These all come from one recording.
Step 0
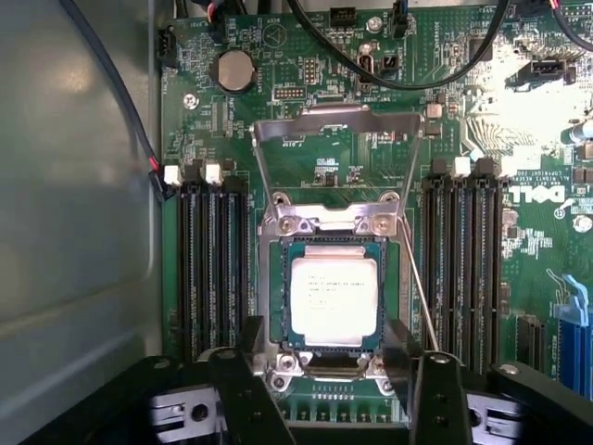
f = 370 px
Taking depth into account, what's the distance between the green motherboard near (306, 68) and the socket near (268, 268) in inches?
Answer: 4.2 inches
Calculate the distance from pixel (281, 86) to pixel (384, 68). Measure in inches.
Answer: 2.0 inches
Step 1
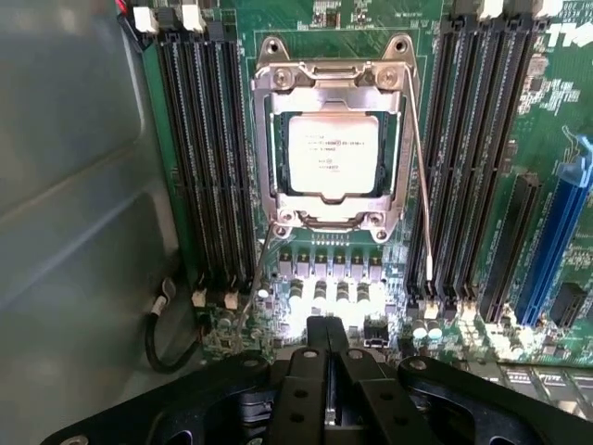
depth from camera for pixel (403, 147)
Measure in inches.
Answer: 7.0 inches
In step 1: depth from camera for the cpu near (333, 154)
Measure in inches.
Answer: 7.0 inches
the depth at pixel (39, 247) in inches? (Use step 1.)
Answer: 4.8 inches
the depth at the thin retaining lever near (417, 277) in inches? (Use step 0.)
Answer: 7.2 inches
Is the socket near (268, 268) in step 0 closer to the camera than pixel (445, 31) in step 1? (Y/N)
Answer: N
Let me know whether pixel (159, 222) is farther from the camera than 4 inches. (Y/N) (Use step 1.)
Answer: Y
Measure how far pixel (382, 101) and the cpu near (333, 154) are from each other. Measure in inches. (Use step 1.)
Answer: 1.3 inches
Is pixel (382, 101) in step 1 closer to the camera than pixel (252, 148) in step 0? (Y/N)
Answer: Y
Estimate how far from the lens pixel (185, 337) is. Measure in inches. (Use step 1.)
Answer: 9.5 inches
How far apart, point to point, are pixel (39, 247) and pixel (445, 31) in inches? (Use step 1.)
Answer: 6.9 inches
